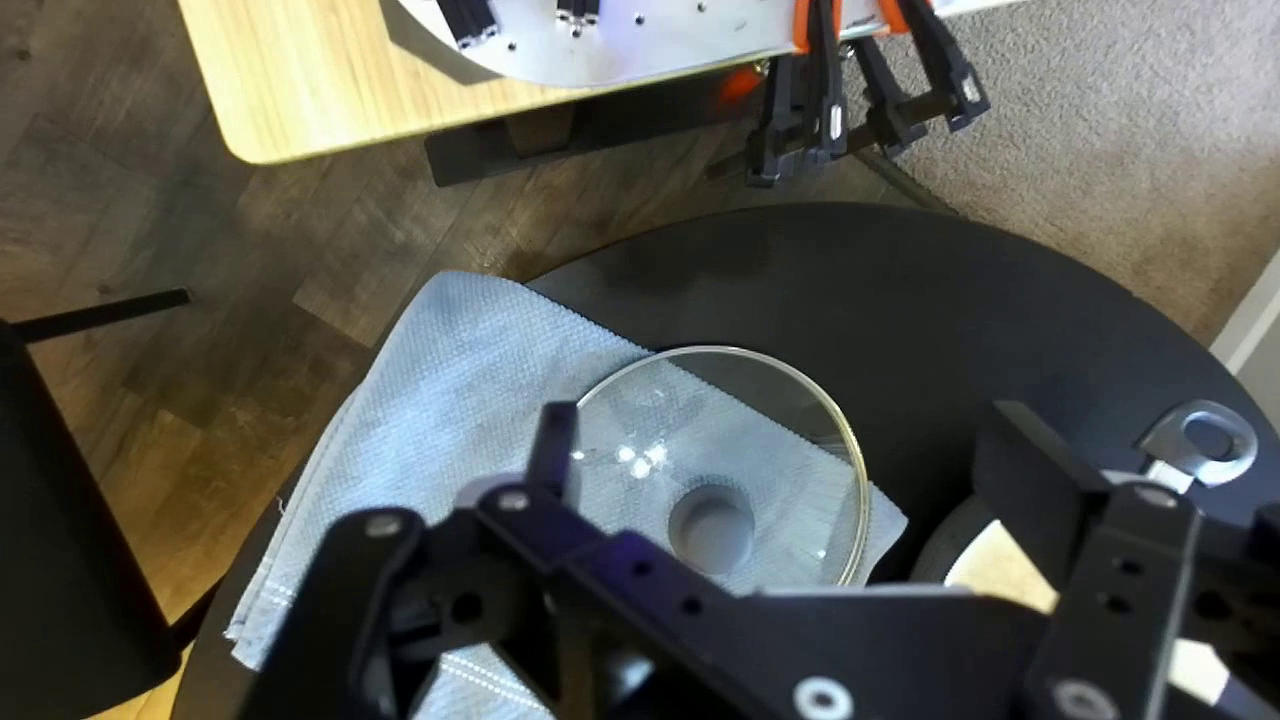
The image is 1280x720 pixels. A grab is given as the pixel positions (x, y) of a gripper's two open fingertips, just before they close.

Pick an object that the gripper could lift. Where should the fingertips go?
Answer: [[670, 495], [759, 549]]

